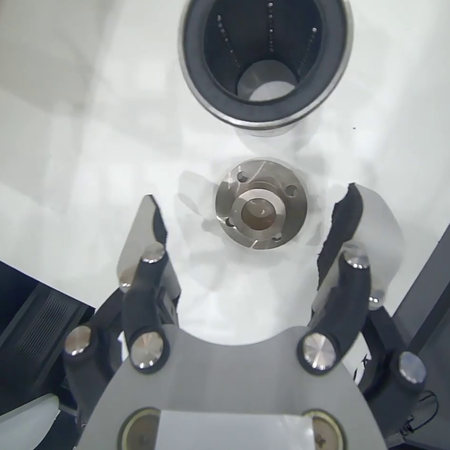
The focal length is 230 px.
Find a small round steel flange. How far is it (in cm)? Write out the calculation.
Pixel: (260, 210)
Opposite edges: (215, 204), (306, 204)
Apparent span = 306 - 215 = 91 px
Actual span ≈ 5.5 cm
Distance = focal length × actual span / apparent span = 230 × 5.5 / 91 = 13.9 cm
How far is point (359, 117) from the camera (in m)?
0.129
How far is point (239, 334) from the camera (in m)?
0.172
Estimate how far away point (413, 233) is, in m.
0.138
